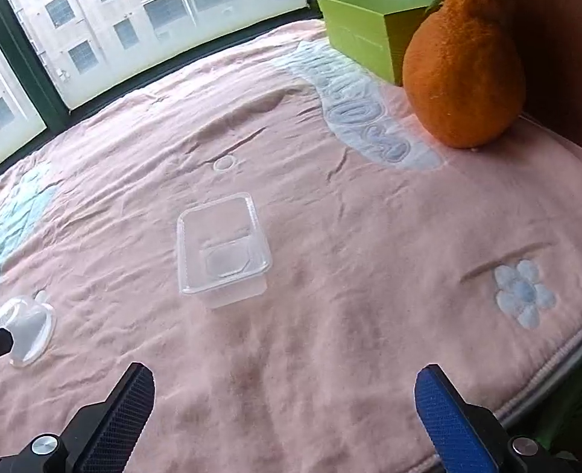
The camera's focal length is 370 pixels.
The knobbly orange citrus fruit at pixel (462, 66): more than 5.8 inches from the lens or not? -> Yes.
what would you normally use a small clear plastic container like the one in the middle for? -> It's normally used for holding or storing small items.
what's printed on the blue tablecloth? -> The cloth is pink rather than blue, and it has pale blue flowers on it.
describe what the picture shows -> A gripper's two dark fingertips reach over a wrinkled pink floral cloth with a clear plastic container in the middle, a round white item at the left edge, and a green box and a rough-skinned orange fruit at the top right.
